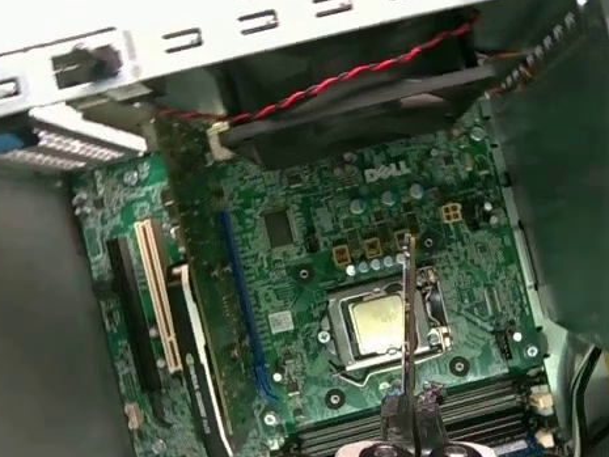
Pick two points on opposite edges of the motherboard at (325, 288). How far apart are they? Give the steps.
Physical span ≈ 24.5 cm
Edges: (104, 322), (519, 259)
Span in pixels = sqrt((519 - 104)^2 + (322 - 259)^2) = 420 px
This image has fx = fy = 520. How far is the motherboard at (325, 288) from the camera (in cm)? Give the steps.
Distance = focal length * physical span / span in pixels = 520 * 24.5 / 420 = 30.3 cm
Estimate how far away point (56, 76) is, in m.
0.15
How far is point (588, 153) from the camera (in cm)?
20.4
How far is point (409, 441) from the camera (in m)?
0.12
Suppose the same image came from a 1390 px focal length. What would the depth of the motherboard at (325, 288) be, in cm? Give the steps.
Distance = focal length * physical span / span in pixels = 1390 * 24.5 / 420 = 81.1 cm
